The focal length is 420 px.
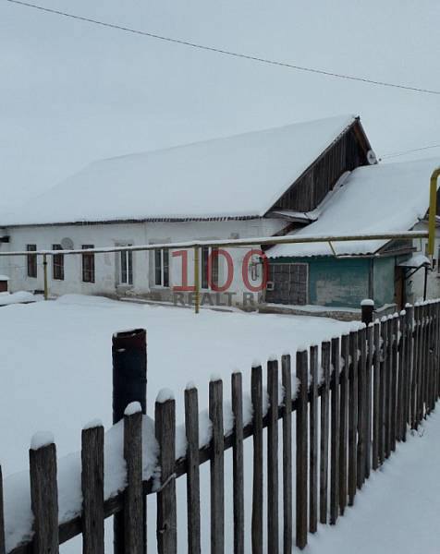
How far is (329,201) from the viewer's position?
1612cm

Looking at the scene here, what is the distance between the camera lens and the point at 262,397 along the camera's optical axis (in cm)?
204

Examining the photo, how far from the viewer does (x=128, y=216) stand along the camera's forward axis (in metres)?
15.8

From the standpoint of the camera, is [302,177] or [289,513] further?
[302,177]

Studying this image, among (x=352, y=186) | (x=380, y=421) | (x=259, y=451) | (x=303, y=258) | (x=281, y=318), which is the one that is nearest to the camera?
(x=259, y=451)

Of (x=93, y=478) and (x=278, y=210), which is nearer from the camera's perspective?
(x=93, y=478)

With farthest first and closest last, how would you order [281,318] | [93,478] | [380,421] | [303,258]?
[303,258] → [281,318] → [380,421] → [93,478]

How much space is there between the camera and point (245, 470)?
300 centimetres

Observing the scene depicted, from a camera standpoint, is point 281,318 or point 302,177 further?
point 302,177

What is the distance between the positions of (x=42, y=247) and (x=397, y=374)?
18.6m

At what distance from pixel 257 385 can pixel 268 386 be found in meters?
0.15

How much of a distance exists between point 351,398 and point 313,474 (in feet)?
2.12

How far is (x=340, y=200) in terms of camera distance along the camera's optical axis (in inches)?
617

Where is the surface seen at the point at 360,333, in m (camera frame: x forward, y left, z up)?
(2.97, -0.99, -0.40)

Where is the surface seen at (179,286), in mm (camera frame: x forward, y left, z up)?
(14641, 1392, -336)

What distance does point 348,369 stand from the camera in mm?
2795

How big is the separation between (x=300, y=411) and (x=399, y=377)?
1737 mm

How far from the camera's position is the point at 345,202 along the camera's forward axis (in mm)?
15336

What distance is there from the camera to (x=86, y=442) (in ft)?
4.14

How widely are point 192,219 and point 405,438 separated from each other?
10.8m

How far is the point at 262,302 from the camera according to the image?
13.4m

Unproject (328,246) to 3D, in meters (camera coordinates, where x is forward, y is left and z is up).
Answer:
(12.01, -3.08, 0.85)

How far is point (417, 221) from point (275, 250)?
4.27 metres
